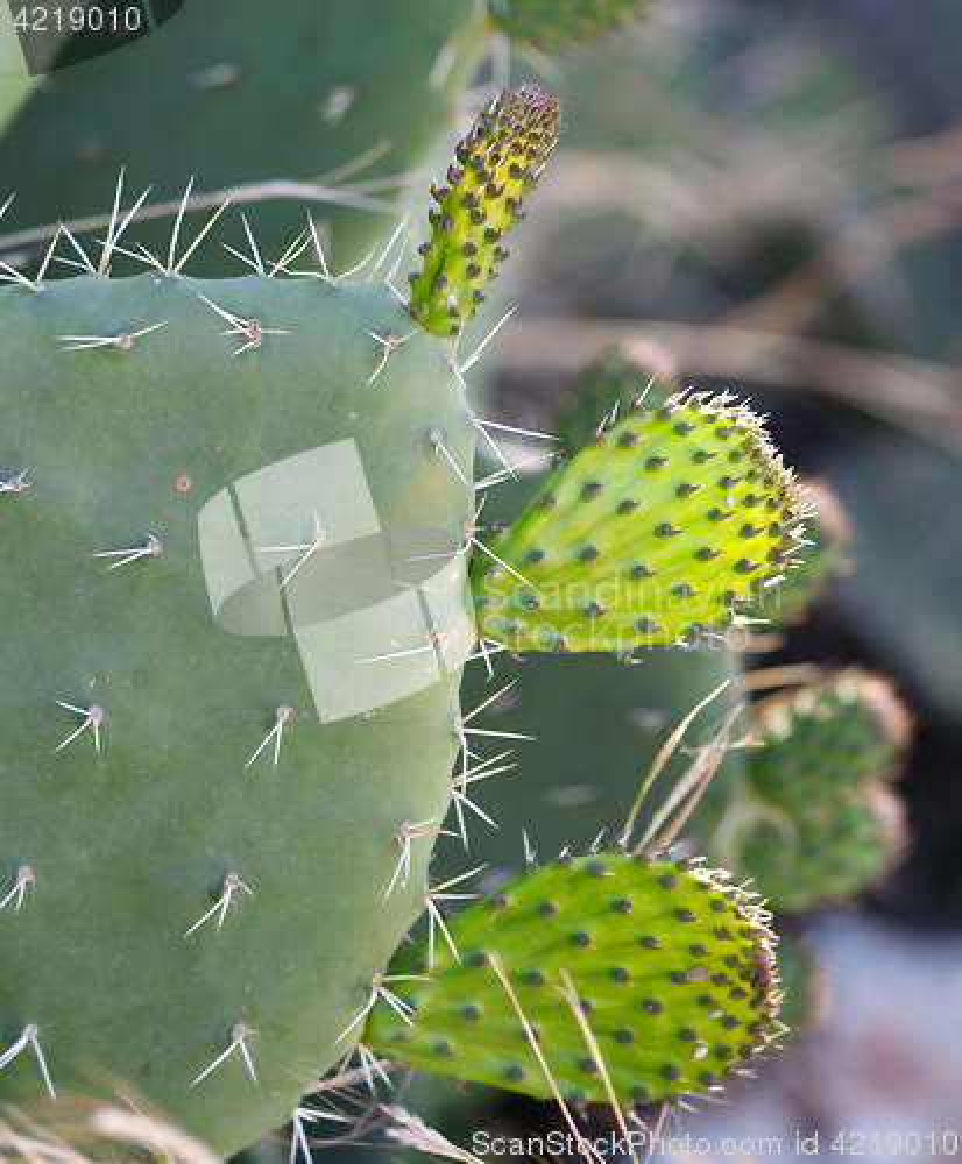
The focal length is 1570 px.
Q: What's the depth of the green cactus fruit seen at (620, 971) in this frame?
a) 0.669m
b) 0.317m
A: b
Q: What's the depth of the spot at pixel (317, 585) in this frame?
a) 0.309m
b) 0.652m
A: a
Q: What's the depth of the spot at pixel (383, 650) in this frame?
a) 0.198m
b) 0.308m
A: b
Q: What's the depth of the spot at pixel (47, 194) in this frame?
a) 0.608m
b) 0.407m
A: b
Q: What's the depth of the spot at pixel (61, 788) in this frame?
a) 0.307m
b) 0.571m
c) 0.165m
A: a
